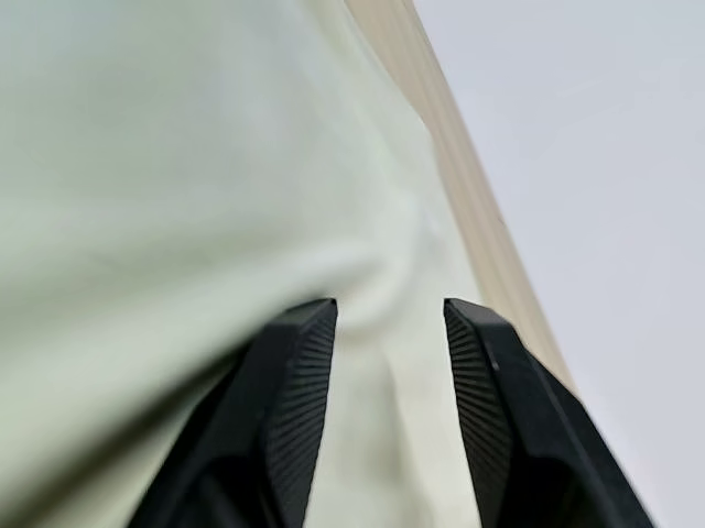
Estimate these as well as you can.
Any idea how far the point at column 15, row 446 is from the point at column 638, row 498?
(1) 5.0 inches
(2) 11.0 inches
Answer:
1
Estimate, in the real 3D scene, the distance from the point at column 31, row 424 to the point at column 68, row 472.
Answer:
0.6 inches
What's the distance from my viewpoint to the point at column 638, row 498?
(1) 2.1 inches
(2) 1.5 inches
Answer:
1
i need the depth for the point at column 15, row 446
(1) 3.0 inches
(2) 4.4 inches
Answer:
1
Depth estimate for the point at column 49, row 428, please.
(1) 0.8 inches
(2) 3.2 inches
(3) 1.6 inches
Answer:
2
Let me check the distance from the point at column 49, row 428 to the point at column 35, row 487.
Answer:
0.5 inches
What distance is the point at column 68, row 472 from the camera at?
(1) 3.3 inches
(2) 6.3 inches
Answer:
1
